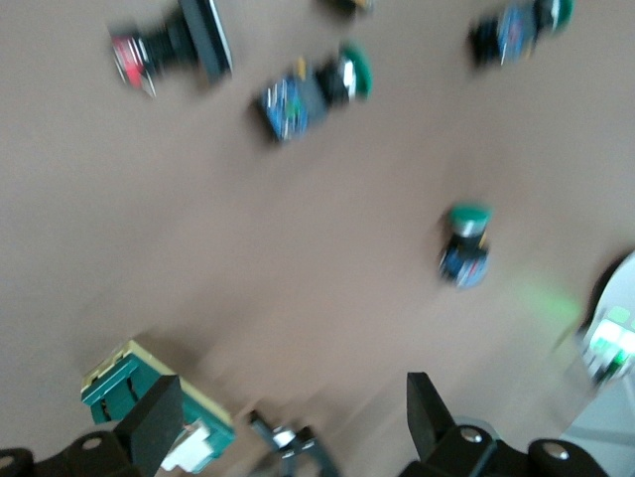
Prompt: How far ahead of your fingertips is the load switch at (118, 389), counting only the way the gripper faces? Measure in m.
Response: 0.097 m

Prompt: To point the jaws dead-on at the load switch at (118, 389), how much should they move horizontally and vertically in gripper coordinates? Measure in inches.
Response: Left: 5.1 in, then down: 2.2 in

